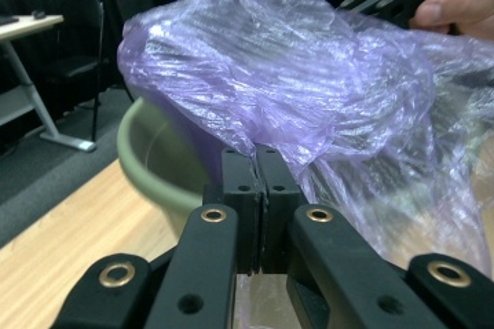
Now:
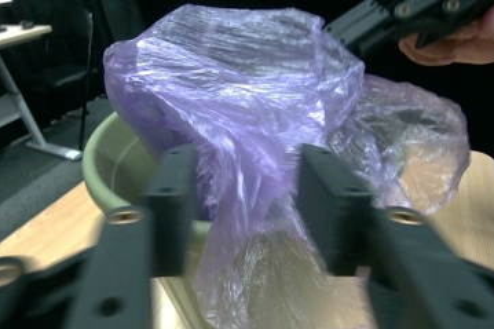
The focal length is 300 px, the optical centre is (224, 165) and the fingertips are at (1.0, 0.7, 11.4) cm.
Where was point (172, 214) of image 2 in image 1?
[252, 210]
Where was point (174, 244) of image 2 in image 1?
[252, 240]
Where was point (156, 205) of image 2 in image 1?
[234, 203]
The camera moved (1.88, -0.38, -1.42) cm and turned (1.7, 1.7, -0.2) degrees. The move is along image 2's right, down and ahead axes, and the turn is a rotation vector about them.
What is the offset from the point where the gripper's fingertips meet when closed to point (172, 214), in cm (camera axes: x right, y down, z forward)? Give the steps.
Match in image 1: (252, 210)
Lens distortion: small
Without the rotation = (252, 210) rotated by (-1.7, -1.7, 0.2) degrees = (243, 219)
Disparity in x = 243 - 172 = 71 px
Pixels from centre = 243 - 224 = 19 px
Depth = (focal length * move right - pixels from centre * move ahead) / disparity = (300 * 1.88 - 19 * (-1.42)) / 71 = (564 - (-26.98)) / 71 = 590.98 / 71 = 8.3 cm
Right of the camera = (x - centre x) * depth / focal length = (172 - 224) * 8.3 / 300 = -1.4 cm
Down from the camera = (y - centre y) * depth / focal length = (214 - 165) * 8.3 / 300 = 1.4 cm
From the fingertips = (right, down, depth) - fingertips = (-1.4, 1.4, 8.3) - (1.0, 0.7, 11.4) = (-2.4, 0.7, -3.1) cm
Between the fingers? maybe
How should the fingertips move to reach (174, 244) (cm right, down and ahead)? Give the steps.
Match in image 1: (252, 240)
Lens distortion: small
Without the rotation = (252, 240) rotated by (-1.7, -1.7, 0.2) degrees = (243, 249)
Disparity in x = 243 - 174 = 69 px
Pixels from centre = 243 - 224 = 19 px
Depth = (focal length * move right - pixels from centre * move ahead) / disparity = (300 * 1.88 - 19 * (-1.42)) / 69 = (564 - (-26.98)) / 69 = 590.98 / 69 = 8.6 cm
Right of the camera = (x - centre x) * depth / focal length = (174 - 224) * 8.6 / 300 = -1.4 cm
Down from the camera = (y - centre y) * depth / focal length = (244 - 165) * 8.6 / 300 = 2.3 cm
From the fingertips = (right, down, depth) - fingertips = (-1.4, 2.3, 8.6) - (1.0, 0.7, 11.4) = (-2.4, 1.6, -2.8) cm
Between the fingers? maybe
